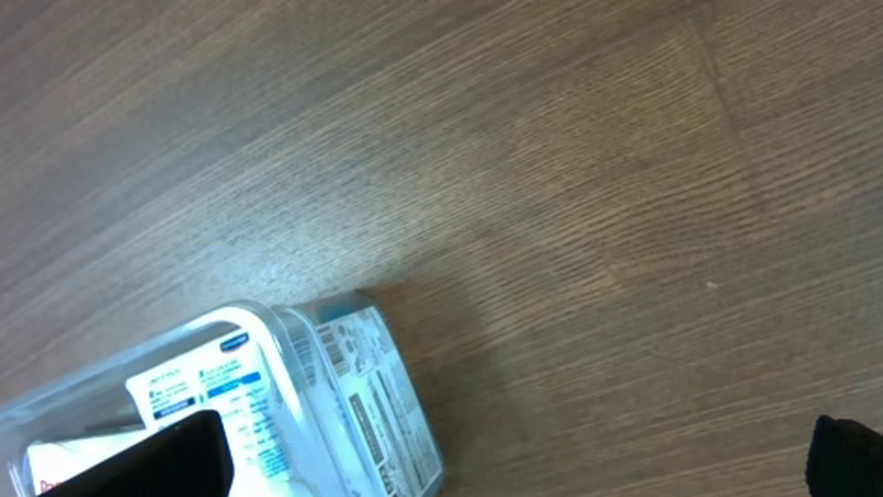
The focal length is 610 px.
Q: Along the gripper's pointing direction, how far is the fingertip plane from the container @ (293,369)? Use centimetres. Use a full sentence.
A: Counting only the direction the gripper points, the container is ahead of the jaw tips by 11.8 cm.
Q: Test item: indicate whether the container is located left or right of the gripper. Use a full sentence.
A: To bring the tool in line with the container, nudge it left.
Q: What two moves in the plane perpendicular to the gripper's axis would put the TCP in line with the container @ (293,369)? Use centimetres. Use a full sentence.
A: To line the gripper up with the container @ (293,369) in its own frame, it should move 9.5 cm to the left and 8.0 cm down.
